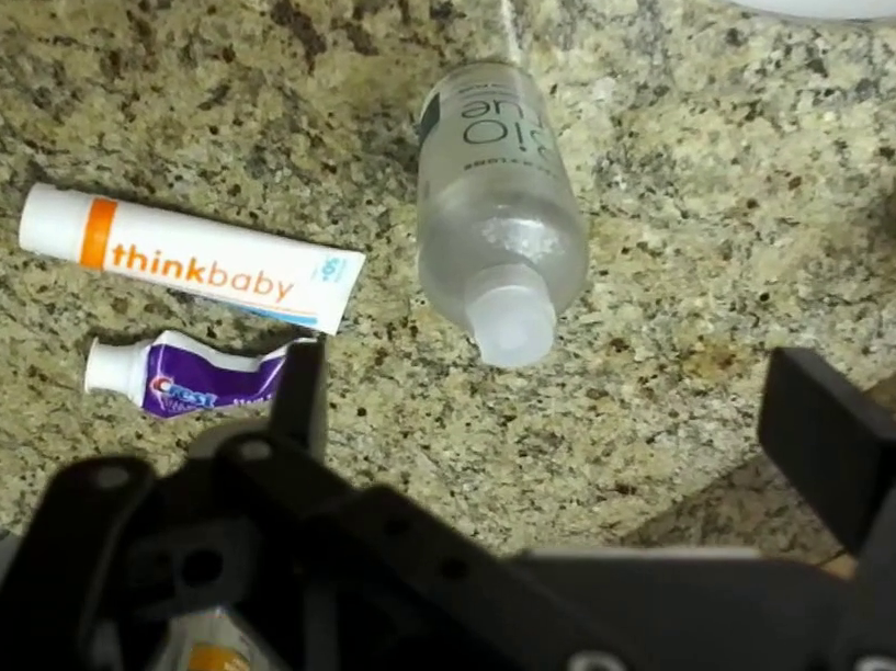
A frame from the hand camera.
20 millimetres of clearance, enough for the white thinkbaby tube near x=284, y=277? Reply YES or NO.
NO

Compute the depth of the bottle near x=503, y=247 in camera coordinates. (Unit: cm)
Roughly 25 centimetres

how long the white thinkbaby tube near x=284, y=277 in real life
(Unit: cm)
Roughly 16 centimetres

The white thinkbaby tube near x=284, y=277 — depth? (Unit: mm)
Roughly 404 millimetres

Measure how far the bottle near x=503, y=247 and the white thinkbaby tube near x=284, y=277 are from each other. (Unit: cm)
Roughly 18 centimetres

